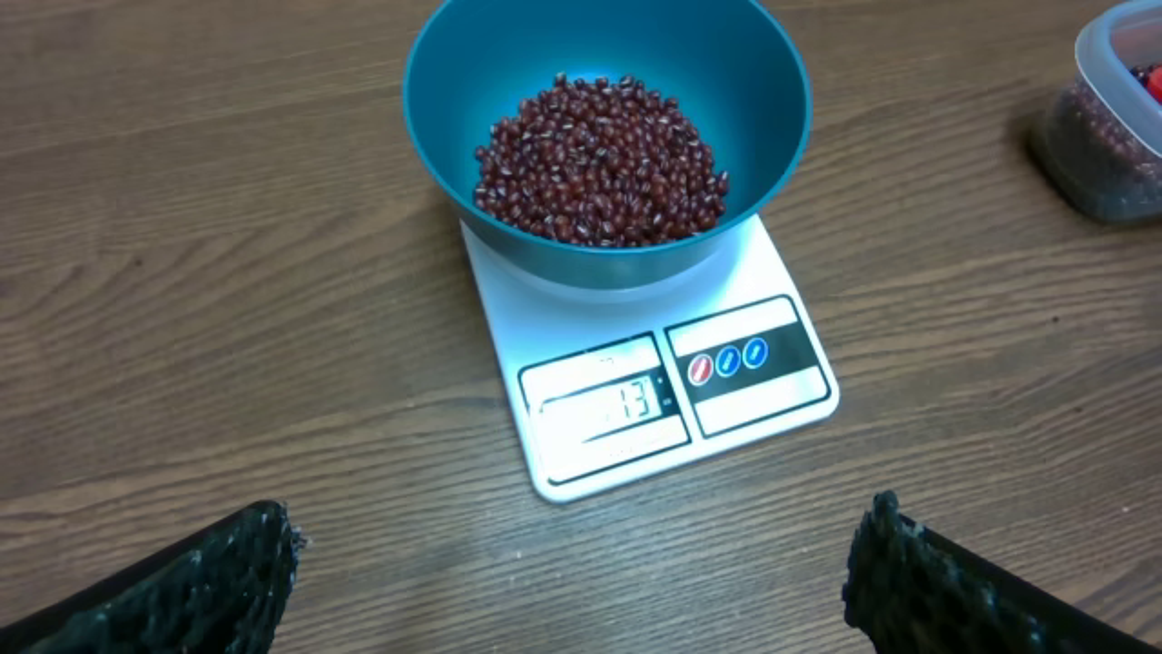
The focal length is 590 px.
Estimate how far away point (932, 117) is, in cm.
37.9
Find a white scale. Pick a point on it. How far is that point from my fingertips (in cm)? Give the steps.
Where the fingertips would meet: pixel (577, 537), depth: about 9.5 cm
White scale: pixel (663, 371), depth: about 27.8 cm
Ahead = object depth - fingertip depth = 27.8 - 9.5 = 18.3 cm
Right of the fingertips: about 3.9 cm
Down from the fingertips: about -1.4 cm
Distance = sqrt(ahead^2 + right^2 + down^2) = sqrt(18.3^2 + 3.9^2 + (-1.4)^2) = 18.8 cm
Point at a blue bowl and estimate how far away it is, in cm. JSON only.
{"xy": [712, 53], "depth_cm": 29.0}
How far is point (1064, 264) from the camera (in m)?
0.333
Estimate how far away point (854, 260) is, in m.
0.330
